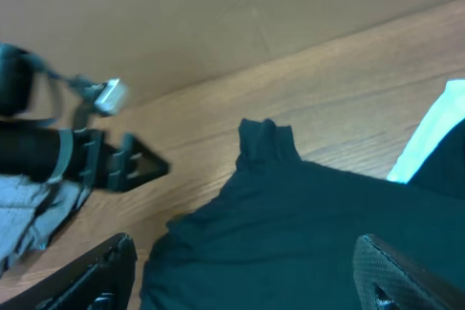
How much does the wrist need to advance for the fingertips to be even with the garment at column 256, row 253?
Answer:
30.5 centimeters
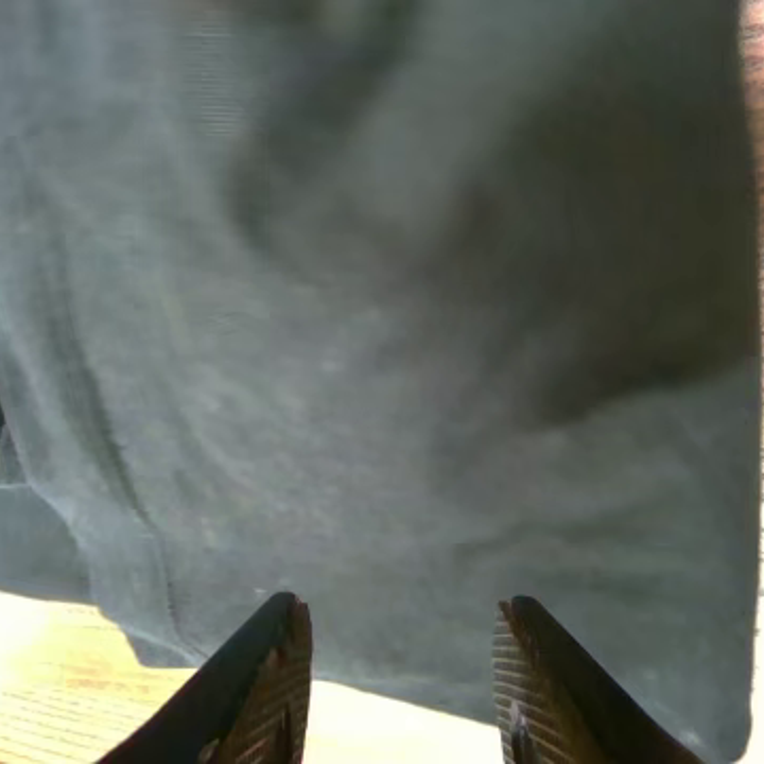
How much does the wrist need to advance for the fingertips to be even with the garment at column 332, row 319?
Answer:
7.3 centimeters
